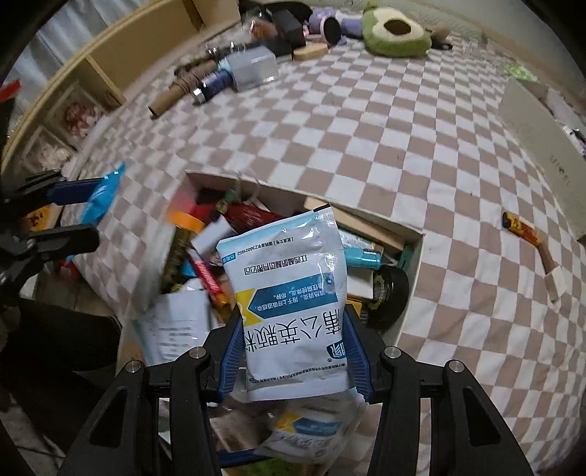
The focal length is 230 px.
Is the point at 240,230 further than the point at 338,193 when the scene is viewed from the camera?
No

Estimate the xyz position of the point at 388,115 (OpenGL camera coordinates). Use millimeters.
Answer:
(149, 218, -291)

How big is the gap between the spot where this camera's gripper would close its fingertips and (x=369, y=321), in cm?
8.5

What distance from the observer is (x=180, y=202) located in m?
0.250

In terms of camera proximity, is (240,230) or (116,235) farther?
(116,235)

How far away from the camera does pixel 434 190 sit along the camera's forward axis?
0.771 ft

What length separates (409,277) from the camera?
0.170 meters

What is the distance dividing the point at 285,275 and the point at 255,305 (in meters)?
0.021

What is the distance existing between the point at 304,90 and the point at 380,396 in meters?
0.454

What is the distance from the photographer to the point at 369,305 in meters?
0.182

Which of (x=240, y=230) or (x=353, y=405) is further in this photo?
(x=240, y=230)

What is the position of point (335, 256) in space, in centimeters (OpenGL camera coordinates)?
(2.0, -0.2, -11.3)

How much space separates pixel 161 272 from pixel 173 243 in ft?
0.112

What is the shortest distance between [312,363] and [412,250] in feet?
0.453

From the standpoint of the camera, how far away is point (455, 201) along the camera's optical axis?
225mm

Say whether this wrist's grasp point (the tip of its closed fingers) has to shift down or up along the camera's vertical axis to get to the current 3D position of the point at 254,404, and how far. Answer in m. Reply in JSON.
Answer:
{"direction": "down", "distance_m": 0.077}

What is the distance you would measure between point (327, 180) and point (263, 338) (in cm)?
21.4

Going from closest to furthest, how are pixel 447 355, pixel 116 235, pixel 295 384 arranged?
pixel 295 384
pixel 447 355
pixel 116 235

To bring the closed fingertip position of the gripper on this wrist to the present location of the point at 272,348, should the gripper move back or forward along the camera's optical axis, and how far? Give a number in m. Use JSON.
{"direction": "back", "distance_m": 0.026}

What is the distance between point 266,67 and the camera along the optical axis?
0.351 metres

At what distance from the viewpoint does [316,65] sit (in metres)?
0.382

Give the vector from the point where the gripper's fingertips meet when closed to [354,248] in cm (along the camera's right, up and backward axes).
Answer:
(4.7, 3.9, -5.1)

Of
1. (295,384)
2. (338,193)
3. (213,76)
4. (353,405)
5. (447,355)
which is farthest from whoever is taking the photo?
(213,76)

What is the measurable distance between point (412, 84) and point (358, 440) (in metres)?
0.574

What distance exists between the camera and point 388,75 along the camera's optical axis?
1.088ft

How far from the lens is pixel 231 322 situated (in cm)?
9.9

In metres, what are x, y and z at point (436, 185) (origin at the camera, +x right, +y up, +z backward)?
(0.179, 0.083, -0.237)
